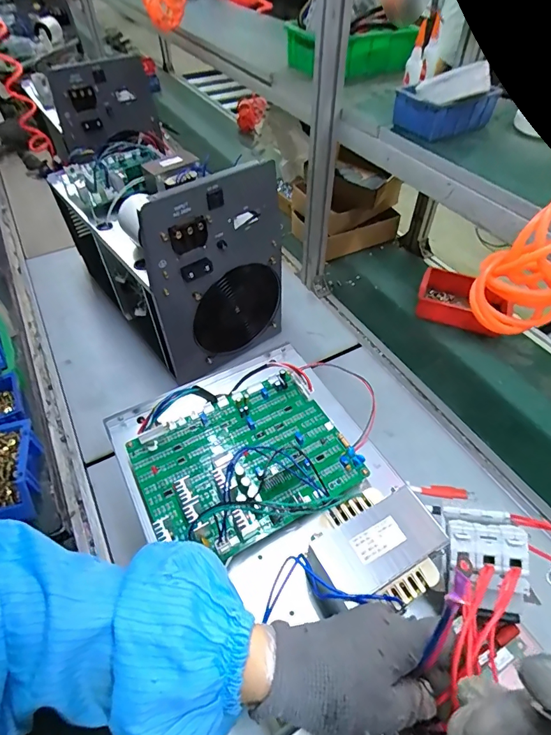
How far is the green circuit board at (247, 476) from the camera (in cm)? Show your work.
Edges: (143, 505), (325, 413)
Real span ~ 21.3 cm
Span in the image = sqrt((325 - 143)**2 + (505 - 413)**2) = 204 px
Focal length ~ 410 px
Depth = focal length * real span / span in the image = 410 * 21.3 / 204 = 42.8 cm
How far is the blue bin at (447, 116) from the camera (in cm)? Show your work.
Edges: (393, 113), (493, 113)
Real span ~ 16.3 cm
Span in the image = 493 - 393 = 100 px
Depth = focal length * real span / span in the image = 410 * 16.3 / 100 = 66.8 cm
